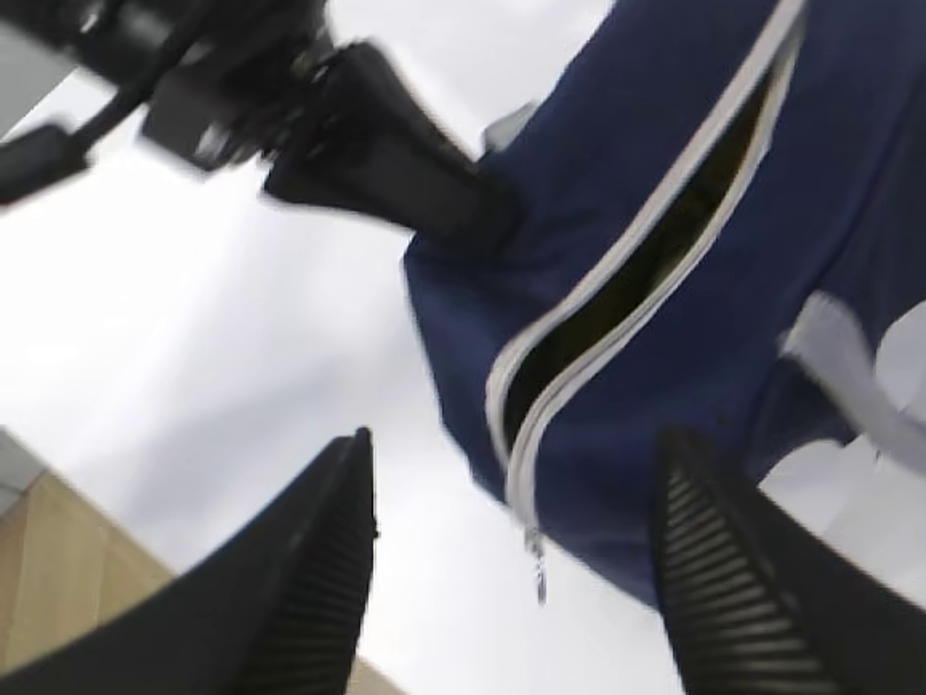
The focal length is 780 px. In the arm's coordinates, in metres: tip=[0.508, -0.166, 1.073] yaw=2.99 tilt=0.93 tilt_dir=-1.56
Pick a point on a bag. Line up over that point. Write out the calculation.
Bag: at (673, 284)
Going straight down, the gripper lands at: (623, 650)
Gap right in the image: about 0.033 m
Gap up in the image: about 0.077 m
Image right, in the arm's axes = (cos(yaw), sin(yaw)) = (cos(2.99), sin(2.99)) = (-0.989, 0.151)
Image up, in the arm's axes = (-sin(yaw), cos(yaw)) = (-0.151, -0.989)
Move = gap right * image right + gap up * image up = 0.033 * (-0.989, 0.151) + 0.077 * (-0.151, -0.989) = (-0.044, -0.071) m
New position = tip + move = (0.508, -0.166) + (-0.044, -0.071) = (0.464, -0.237) m
Length of the move = sqrt((-0.044)^2 + (-0.071)^2) = 0.084 m
Lined up to begin with (within 0.02 m)? 0.084 >= 0.02, so no
